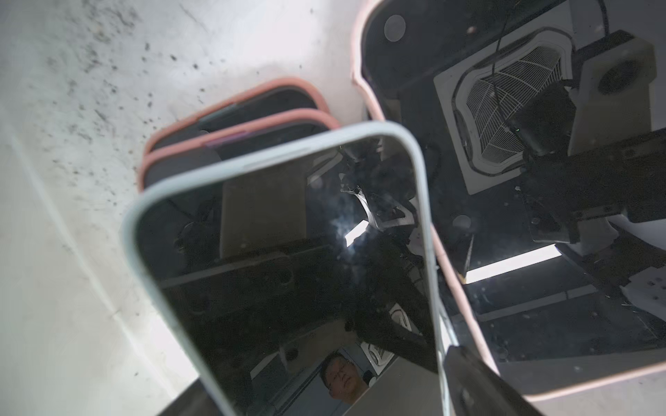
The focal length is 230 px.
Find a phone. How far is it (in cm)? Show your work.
Pixel: (283, 94)
Edges: (168, 126), (319, 92)
Size in pixels = sqrt((319 - 168)**2 + (126 - 92)**2) = 155 px
Physical size ~ 5.9 cm
Depth = focal length * physical size / size in pixels = 230 * 5.9 / 155 = 8.8 cm
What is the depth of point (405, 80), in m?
0.078
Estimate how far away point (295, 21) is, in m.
0.076
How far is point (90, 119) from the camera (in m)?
0.092
